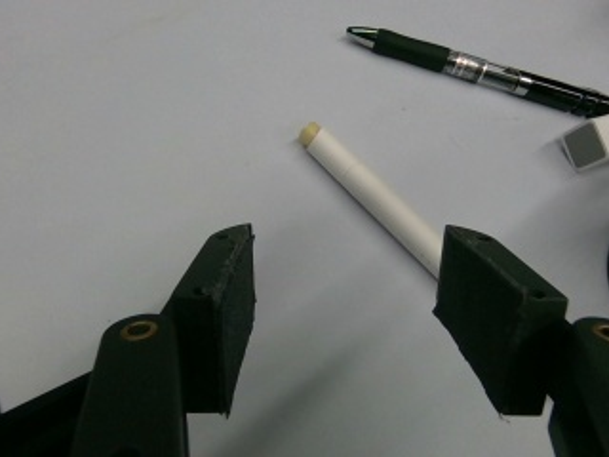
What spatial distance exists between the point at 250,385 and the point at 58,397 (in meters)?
0.086

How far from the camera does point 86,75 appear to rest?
0.200 m

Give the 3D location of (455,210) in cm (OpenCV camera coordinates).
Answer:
(6.6, -0.8, 17.9)

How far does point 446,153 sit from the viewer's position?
7.59 inches

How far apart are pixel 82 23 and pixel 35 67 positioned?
0.036m

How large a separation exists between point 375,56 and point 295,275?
0.131m

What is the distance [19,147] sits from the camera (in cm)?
17.9

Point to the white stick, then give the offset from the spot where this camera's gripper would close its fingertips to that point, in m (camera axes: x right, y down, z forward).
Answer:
(372, 198), offset (0.016, -0.020, 0.055)

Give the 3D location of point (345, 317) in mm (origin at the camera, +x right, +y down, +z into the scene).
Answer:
(15, 33, 155)

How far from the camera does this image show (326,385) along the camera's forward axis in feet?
0.471

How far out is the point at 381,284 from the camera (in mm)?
161

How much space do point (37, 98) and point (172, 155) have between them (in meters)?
0.072

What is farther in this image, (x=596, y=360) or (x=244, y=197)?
(x=244, y=197)

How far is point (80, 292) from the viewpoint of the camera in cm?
15.2

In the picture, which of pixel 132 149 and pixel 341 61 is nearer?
pixel 132 149

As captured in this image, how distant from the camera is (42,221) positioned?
6.45 inches

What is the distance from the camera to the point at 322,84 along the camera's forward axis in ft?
0.679

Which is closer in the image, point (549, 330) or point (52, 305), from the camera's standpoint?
point (549, 330)
